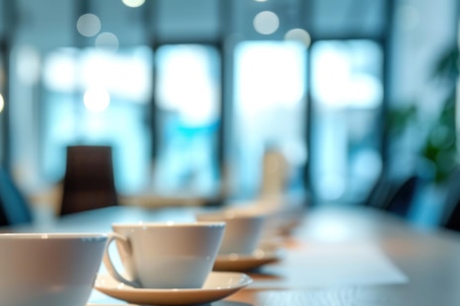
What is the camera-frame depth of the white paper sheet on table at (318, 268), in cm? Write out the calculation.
Edges: (251, 275), (402, 272)
Actual span across the view ≈ 17.4 cm
Span in pixels = √((402 − 251)² + (275 − 272)²) = 151 px
Focal length ≈ 1280 px
Distance from the camera = focal length × actual span / span in pixels = 1280 × 17.4 / 151 = 147.5 cm
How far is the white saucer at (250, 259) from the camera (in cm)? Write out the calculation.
Edges: (213, 266), (279, 256)
Actual span across the view ≈ 7.3 cm
Span in pixels = √((279 − 213)² + (266 − 256)²) = 67 px
Distance from the camera = focal length × actual span / span in pixels = 1280 × 7.3 / 67 = 139.5 cm
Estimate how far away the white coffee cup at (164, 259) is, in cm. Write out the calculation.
Edges: (104, 253), (217, 253)
Actual span across the view ≈ 9.2 cm
Span in pixels = 217 − 104 = 113 px
Distance from the camera = focal length × actual span / span in pixels = 1280 × 9.2 / 113 = 104.2 cm
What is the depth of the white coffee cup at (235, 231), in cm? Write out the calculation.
Edges: (196, 219), (265, 219)
Actual span across the view ≈ 7.8 cm
Span in pixels = 265 − 196 = 69 px
Distance from the camera = focal length × actual span / span in pixels = 1280 × 7.8 / 69 = 144.7 cm
